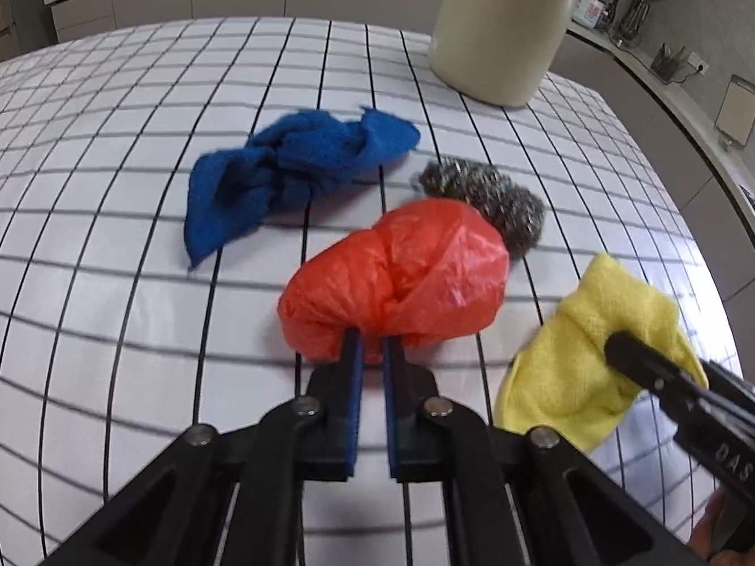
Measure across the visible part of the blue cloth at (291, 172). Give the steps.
Physical span ~ 4.8 cm
Endpoints: (268, 125), (308, 206)
Span in pixels = sqrt((308 - 268)**2 + (206 - 125)**2) = 90 px
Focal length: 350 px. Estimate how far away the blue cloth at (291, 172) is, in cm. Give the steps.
Distance from the camera = focal length * physical span / span in pixels = 350 * 4.8 / 90 = 18.7 cm
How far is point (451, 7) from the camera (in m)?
0.258
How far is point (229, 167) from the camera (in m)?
0.155
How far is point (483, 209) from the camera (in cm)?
17.8
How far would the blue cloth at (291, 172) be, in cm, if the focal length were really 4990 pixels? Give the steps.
Distance from the camera = focal length * physical span / span in pixels = 4990 * 4.8 / 90 = 266.1 cm
